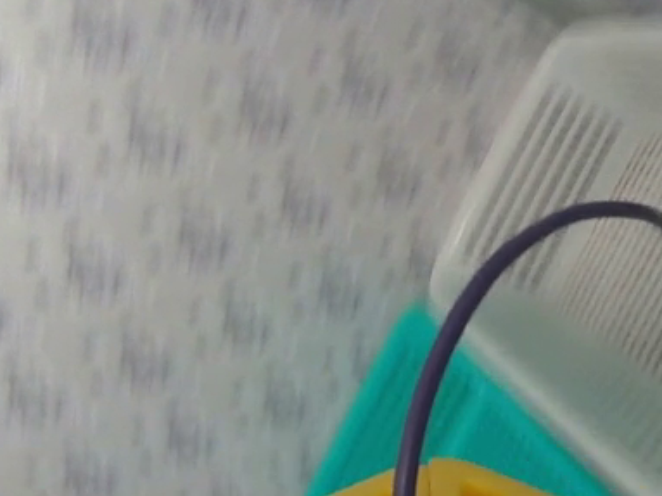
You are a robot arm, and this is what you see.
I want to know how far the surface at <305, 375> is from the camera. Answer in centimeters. The surface at <305, 375> lies at roughly 62.9 cm from the camera.
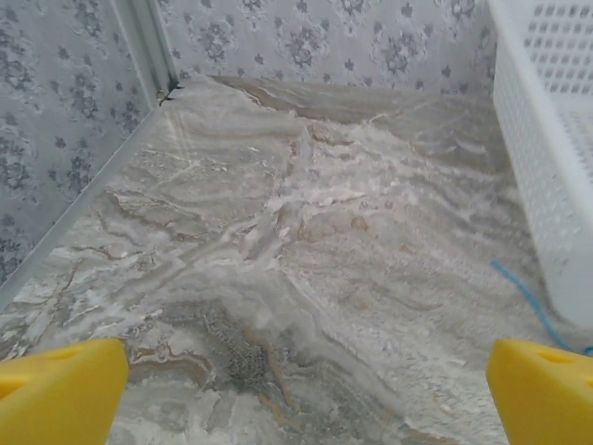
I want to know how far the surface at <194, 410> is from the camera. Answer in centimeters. The surface at <194, 410> lies at roughly 20.5 cm from the camera.
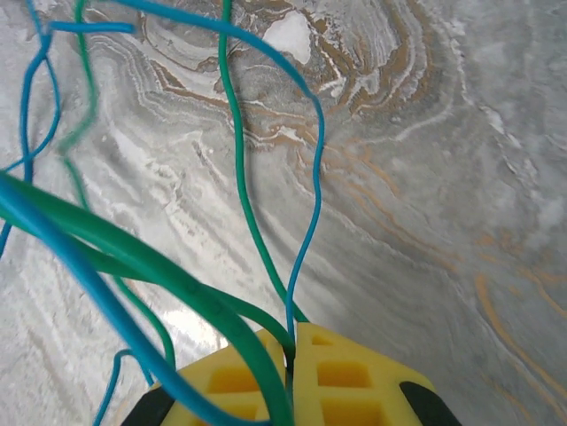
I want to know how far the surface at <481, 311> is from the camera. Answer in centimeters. The surface at <481, 311> lies at roughly 10.3 cm from the camera.
